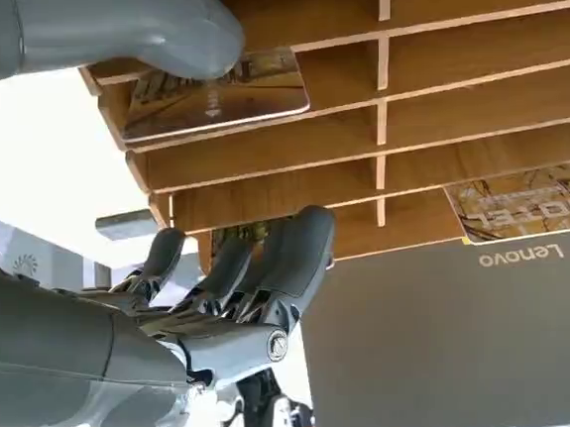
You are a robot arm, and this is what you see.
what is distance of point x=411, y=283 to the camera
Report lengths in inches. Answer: That's 13.7 inches.
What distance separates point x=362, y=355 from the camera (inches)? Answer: Depth: 12.7 inches.
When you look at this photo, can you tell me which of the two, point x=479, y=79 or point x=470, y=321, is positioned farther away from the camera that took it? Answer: I'd go with point x=470, y=321.
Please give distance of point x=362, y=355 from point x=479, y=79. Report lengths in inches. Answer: roughly 8.8 inches
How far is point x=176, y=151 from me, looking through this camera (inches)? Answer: 7.2 inches or so.
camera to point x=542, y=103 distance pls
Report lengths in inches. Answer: Roughly 7.1 inches.
